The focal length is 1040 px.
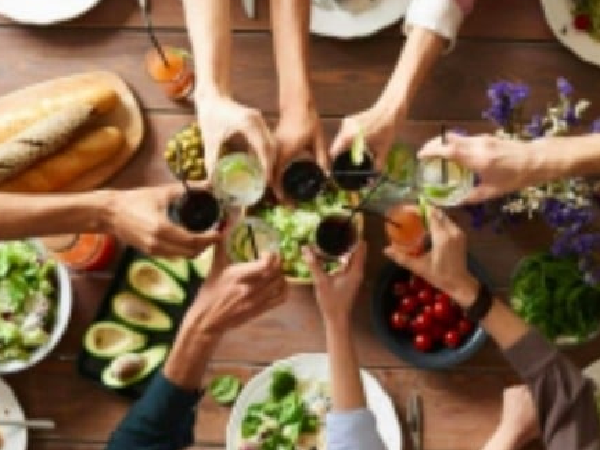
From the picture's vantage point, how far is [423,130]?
2258 mm

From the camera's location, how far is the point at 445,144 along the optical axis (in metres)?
2.05

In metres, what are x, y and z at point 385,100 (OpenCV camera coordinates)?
(0.18, -0.26, 2.17)

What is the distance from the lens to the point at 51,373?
227 centimetres

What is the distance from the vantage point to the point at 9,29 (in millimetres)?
2350

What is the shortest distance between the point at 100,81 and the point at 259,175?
0.44 metres

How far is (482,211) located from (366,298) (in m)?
0.31

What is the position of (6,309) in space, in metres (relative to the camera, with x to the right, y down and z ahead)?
(-0.61, 0.17, 2.21)

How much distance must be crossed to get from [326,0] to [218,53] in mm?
268

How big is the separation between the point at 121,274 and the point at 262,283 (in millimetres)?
367

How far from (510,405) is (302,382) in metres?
0.43

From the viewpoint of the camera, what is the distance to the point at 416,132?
7.40 feet

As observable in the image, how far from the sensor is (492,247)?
2224mm

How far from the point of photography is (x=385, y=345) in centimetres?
219

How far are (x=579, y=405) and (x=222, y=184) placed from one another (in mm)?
838

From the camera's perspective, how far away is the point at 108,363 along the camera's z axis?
2228mm

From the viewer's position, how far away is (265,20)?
7.58 ft

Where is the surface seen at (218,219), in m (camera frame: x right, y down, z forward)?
(-0.16, -0.01, 2.10)
